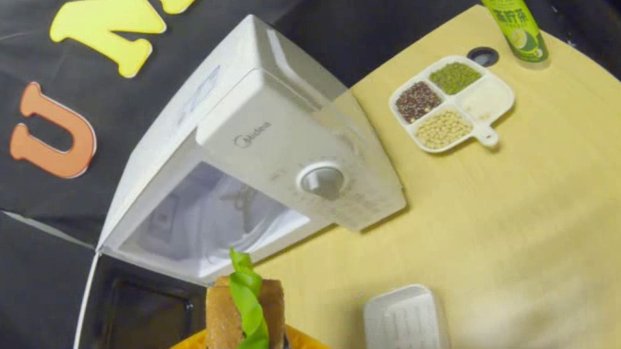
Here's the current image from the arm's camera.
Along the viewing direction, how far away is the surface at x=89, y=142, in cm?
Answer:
65.8 centimetres from the camera.
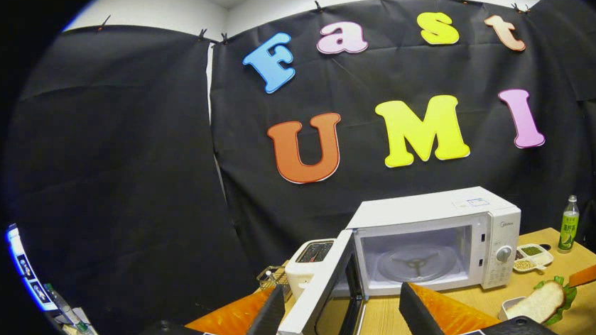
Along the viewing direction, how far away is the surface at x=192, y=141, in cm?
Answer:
87.1 centimetres from the camera.
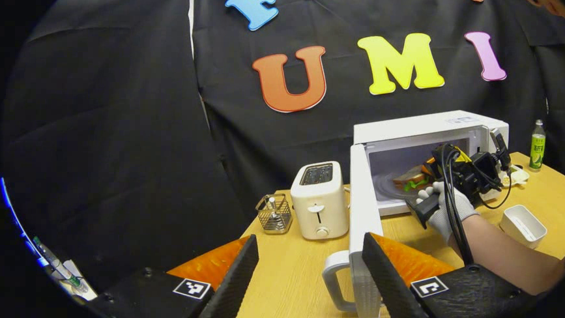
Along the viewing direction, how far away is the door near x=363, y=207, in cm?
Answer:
19.0 centimetres from the camera.
